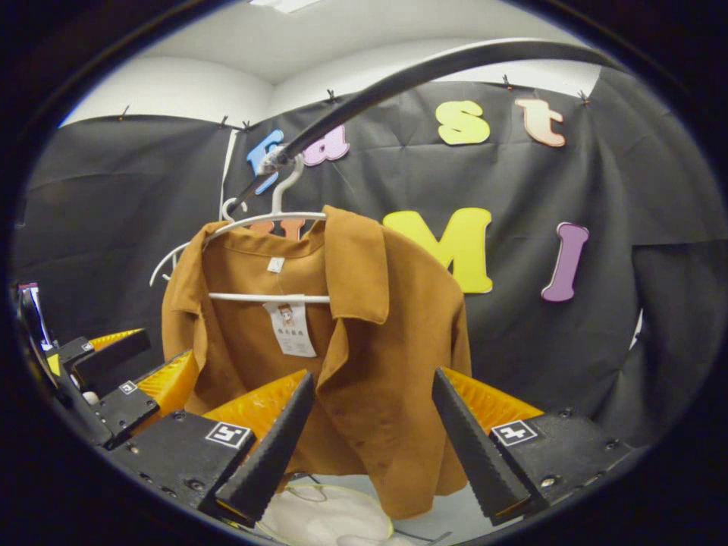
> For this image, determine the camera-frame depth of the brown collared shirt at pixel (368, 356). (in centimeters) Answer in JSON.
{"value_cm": 21.9}
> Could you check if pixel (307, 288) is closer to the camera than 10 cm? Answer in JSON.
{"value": false}
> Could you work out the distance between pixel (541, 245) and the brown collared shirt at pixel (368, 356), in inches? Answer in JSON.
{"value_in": 25.5}
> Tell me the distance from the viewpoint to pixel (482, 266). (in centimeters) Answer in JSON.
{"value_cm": 64.2}
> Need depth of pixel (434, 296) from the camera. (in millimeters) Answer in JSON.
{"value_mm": 211}
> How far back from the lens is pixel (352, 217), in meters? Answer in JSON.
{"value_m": 0.220}
